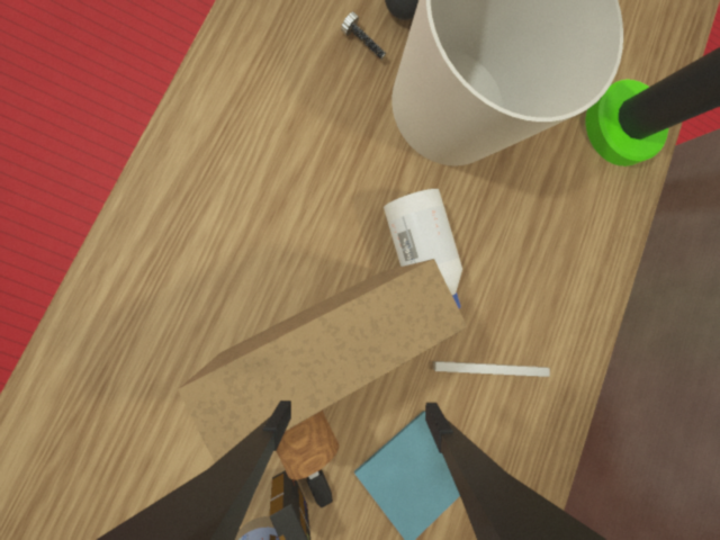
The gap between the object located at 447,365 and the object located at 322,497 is 13.2 centimeters.
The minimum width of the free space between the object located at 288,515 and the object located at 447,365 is 15.3 centimeters.
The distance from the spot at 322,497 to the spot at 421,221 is 24.7 centimeters.
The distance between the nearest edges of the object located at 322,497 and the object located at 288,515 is 0.8 centimeters.
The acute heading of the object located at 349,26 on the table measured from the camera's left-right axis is 40 degrees.
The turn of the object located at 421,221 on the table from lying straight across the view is 73 degrees.
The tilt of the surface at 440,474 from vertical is 90 degrees.
